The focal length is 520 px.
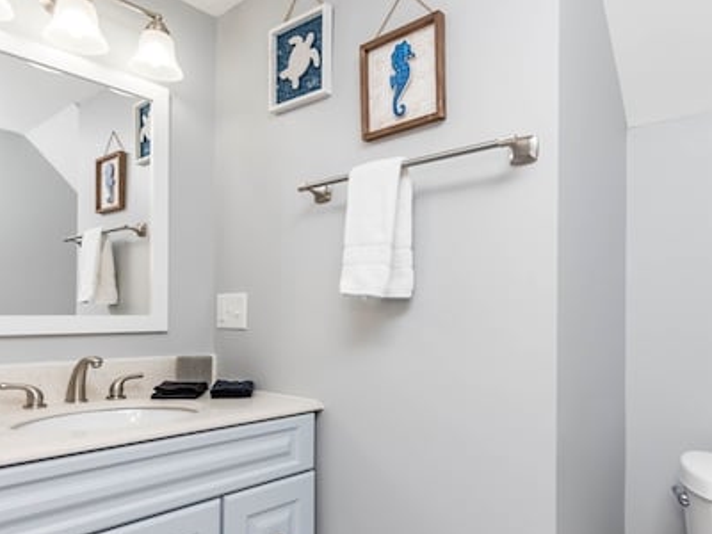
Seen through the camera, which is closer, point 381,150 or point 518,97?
point 518,97

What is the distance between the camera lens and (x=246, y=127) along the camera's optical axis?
1836 millimetres

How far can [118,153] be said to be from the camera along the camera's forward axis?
68.3 inches

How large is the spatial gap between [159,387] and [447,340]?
93 cm

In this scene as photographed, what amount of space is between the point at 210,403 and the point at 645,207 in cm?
133

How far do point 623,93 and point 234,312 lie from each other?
135 centimetres

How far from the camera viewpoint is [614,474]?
4.27 ft

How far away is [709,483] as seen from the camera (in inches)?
40.5

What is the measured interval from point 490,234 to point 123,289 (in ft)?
3.84

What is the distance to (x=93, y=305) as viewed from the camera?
1.64 metres

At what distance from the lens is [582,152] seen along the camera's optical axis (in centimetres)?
119

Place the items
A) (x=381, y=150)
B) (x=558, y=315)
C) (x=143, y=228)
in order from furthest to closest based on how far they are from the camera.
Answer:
(x=143, y=228) > (x=381, y=150) > (x=558, y=315)

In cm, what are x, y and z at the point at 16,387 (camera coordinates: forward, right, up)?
(140, -89, -32)

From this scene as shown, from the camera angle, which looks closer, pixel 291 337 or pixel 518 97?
pixel 518 97

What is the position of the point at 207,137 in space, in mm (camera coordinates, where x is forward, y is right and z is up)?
(1952, -528, 454)

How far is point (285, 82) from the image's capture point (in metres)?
1.68

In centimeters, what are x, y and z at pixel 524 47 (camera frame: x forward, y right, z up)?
(117, 37, 47)

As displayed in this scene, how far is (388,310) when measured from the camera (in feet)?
4.46

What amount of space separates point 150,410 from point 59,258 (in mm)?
513

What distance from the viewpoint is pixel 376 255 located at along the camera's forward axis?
1.27m

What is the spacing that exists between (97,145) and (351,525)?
4.51 feet

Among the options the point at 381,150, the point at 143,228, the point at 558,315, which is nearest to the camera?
the point at 558,315

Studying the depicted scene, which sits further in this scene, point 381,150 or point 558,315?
point 381,150
